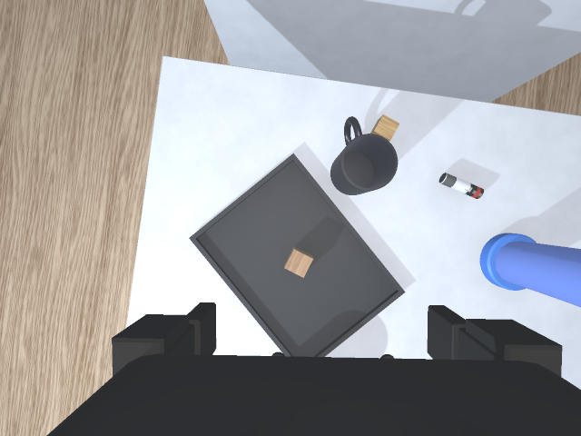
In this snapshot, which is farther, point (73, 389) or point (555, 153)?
point (73, 389)

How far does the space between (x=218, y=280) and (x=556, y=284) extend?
450mm

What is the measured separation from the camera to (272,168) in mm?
461

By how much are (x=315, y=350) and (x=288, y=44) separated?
71.7 centimetres

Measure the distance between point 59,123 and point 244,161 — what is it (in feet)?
3.697

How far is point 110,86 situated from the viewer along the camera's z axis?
1.138 m

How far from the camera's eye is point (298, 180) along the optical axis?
1.505 feet

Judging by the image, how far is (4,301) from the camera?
1.151 meters

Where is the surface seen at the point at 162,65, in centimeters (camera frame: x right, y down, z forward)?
(-20.6, -24.6, 45.9)

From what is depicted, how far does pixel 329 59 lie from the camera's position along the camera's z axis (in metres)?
0.774

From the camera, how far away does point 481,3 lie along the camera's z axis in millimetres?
520

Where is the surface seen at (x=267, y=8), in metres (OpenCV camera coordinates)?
(-0.050, -0.451, 0.613)

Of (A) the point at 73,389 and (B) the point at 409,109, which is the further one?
(A) the point at 73,389

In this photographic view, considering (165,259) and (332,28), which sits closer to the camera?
(165,259)

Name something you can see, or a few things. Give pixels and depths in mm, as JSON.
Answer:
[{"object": "cube", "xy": [299, 262], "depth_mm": 428}, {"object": "battery", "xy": [461, 185], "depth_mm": 444}, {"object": "tray", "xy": [265, 247], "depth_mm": 460}, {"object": "mug", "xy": [363, 162], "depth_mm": 457}]

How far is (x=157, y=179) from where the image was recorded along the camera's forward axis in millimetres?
462

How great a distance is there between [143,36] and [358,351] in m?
1.349

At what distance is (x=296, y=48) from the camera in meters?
0.745
